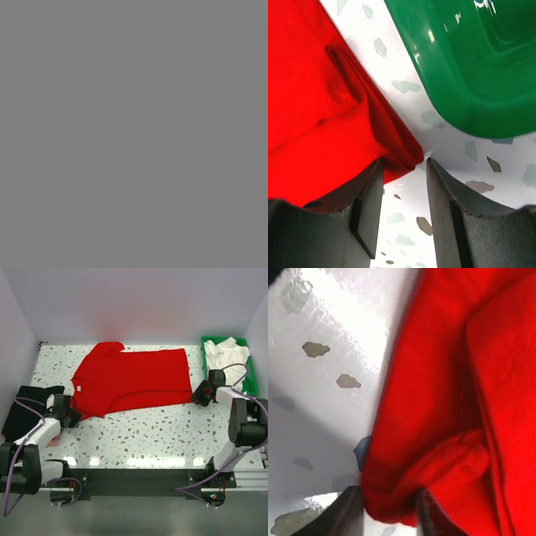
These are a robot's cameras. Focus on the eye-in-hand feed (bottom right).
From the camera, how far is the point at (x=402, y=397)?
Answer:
0.148 m
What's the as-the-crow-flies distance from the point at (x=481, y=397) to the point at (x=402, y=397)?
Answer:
0.031 m
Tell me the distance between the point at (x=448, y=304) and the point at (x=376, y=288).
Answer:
0.027 m
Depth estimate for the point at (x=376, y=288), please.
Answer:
0.134 m
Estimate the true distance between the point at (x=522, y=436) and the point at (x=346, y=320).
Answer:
0.085 m
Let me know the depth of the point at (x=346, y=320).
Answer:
0.133 m
